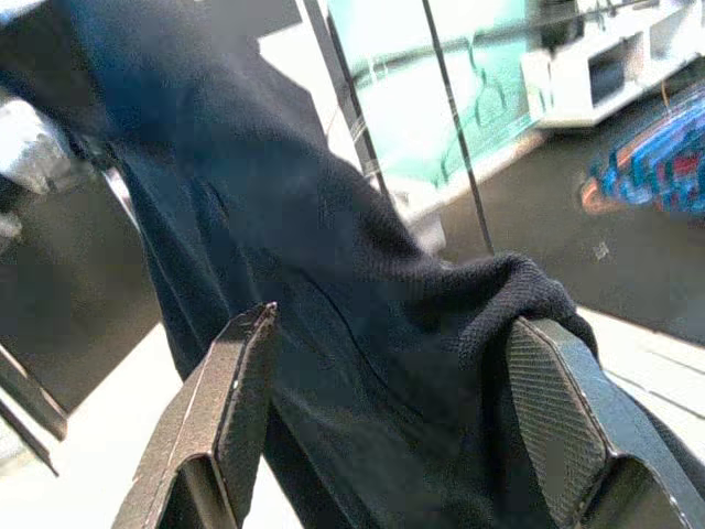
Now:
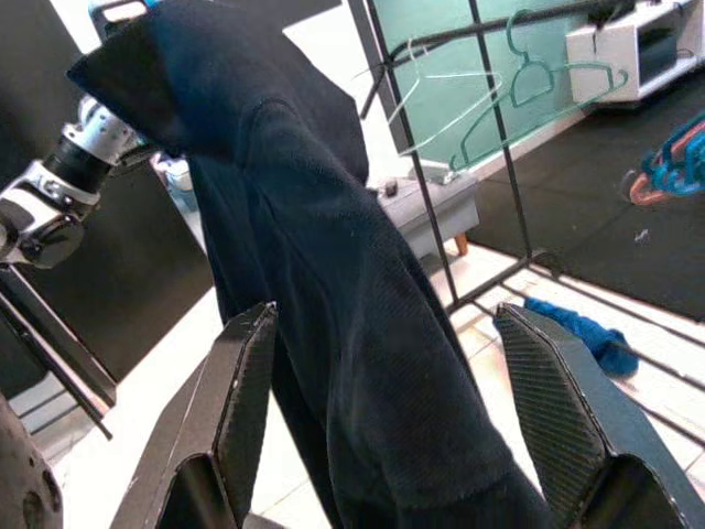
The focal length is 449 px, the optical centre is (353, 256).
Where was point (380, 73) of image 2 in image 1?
[344, 94]
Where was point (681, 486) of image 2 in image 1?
on the gripper
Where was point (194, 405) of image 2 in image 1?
on the gripper
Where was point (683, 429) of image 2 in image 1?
hidden
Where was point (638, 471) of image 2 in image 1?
on the gripper
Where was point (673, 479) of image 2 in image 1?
on the gripper
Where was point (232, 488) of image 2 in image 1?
on the gripper
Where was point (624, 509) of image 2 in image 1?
on the gripper
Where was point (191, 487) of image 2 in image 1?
on the gripper
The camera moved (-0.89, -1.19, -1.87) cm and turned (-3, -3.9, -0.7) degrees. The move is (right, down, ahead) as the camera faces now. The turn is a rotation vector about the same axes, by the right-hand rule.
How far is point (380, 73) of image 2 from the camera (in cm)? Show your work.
In image 1: (344, 94)
Lens distortion: small
Corrected for the turn = (344, 94) rotated by (3, 3.9, 0.7) degrees = (377, 67)
Disparity in y = 67 - 73 = -6 px, too small to triangulate
Depth by eye: about 83.6 cm
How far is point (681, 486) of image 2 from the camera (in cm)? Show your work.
In image 1: it moves with the camera, so can't triangulate
Depth by eye: about 6.4 cm
